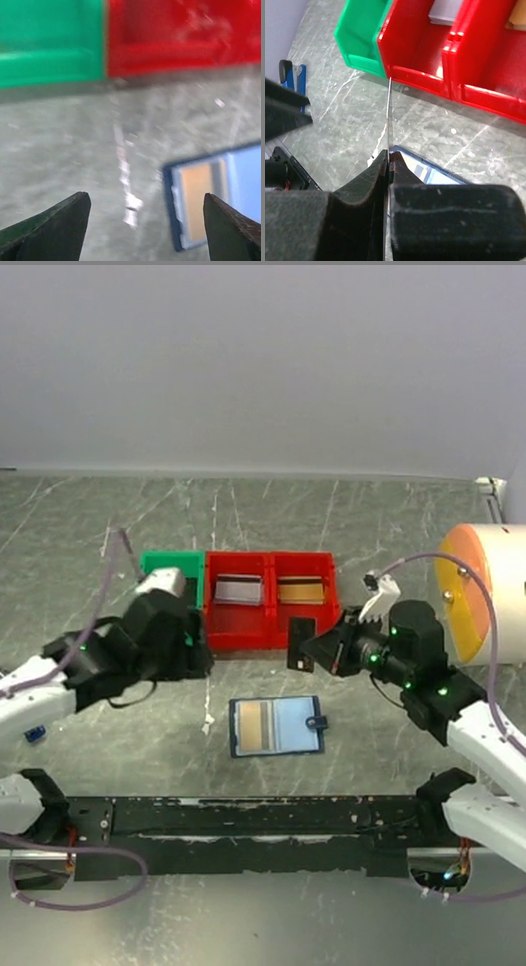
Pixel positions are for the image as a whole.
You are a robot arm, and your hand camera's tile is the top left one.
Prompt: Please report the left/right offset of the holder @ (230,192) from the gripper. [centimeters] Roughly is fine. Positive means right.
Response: 8

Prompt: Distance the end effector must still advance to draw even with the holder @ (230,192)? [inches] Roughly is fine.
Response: 4

